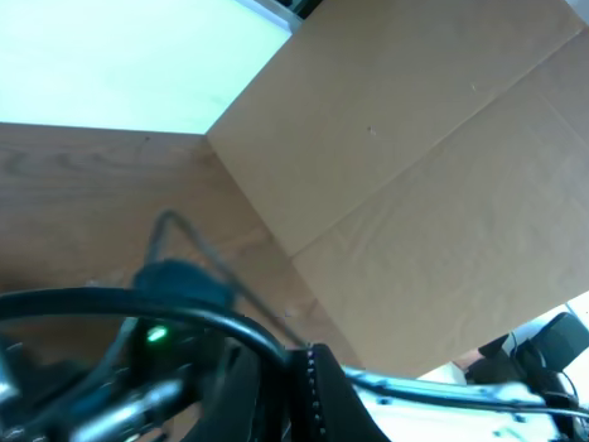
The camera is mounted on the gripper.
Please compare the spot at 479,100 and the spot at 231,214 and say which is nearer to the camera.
The spot at 479,100.

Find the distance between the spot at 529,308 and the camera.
Around 84.1 cm.

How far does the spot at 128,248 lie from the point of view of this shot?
Around 68.5 cm.

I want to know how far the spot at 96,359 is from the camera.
Around 53.4 cm.

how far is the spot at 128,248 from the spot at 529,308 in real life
Around 78.8 cm.

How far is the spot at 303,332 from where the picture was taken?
Around 91.4 cm.

